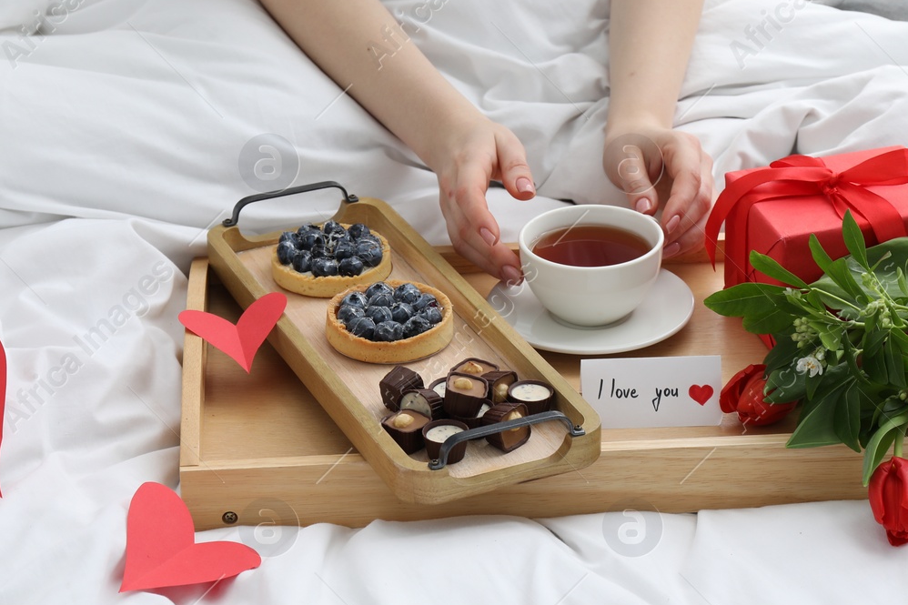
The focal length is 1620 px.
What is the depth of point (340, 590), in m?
0.843
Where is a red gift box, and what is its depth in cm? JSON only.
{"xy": [824, 209], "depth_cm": 99.7}
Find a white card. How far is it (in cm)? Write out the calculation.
Pixel: (654, 391)
Edge pixels: (582, 388), (718, 392)
Apparent span = √((718 − 582)² + (392 − 388)²) = 136 px
True span ≈ 7.8 cm
Depth = focal length × true span ÷ apparent span = 1620 × 7.8 ÷ 136 = 92.9 cm
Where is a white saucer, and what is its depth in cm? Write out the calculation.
Pixel: (599, 338)
Edge pixels: (504, 318), (691, 314)
Apparent span = √((691 − 504)² + (318 − 314)²) = 187 px
True span ≈ 11.7 cm
Depth = focal length × true span ÷ apparent span = 1620 × 11.7 ÷ 187 = 101.4 cm
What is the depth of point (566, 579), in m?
0.837
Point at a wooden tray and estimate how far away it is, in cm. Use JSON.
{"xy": [601, 486], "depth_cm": 89.3}
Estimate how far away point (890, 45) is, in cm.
118.9
